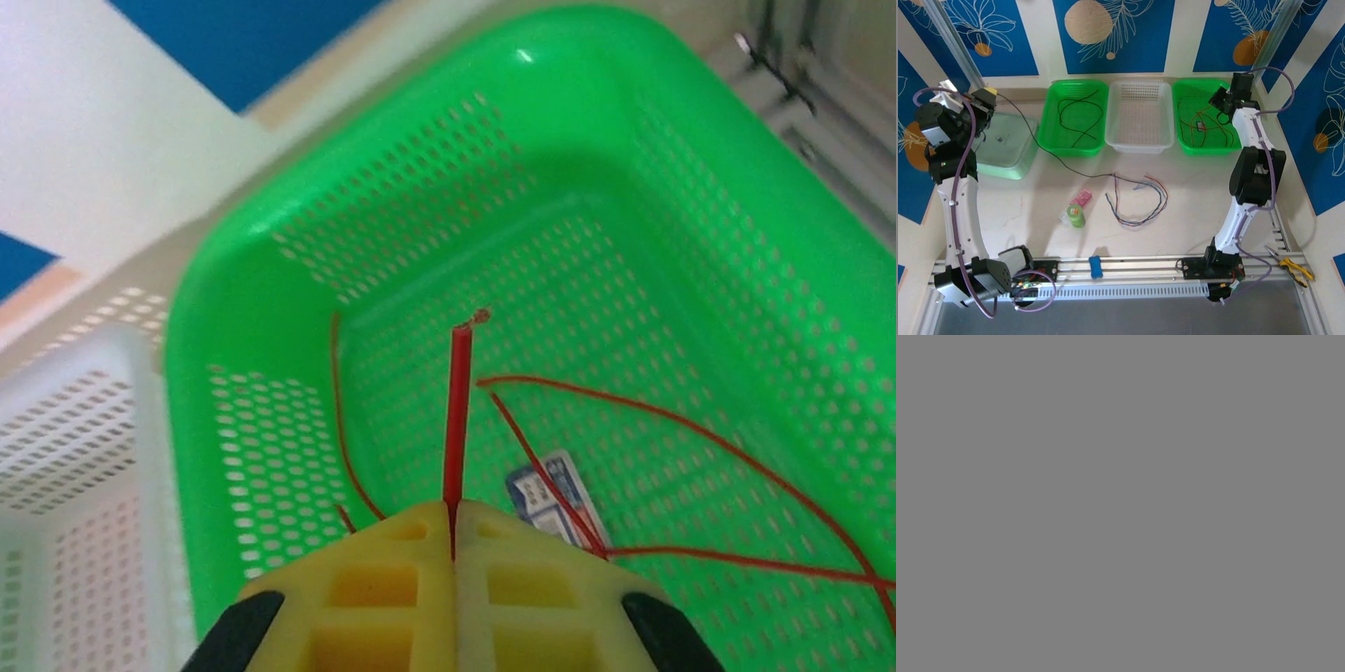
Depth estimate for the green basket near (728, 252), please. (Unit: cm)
Estimated at 21.4 centimeters.
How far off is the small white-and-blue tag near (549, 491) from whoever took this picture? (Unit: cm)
Its depth is about 26.0 centimeters.
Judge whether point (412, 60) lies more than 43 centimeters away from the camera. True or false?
false
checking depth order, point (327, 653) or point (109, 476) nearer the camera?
Point (327, 653), I think.
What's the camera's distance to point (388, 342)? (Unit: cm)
That's 32.5 centimeters.
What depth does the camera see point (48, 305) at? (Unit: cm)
Somewhere near 30.7 centimeters.
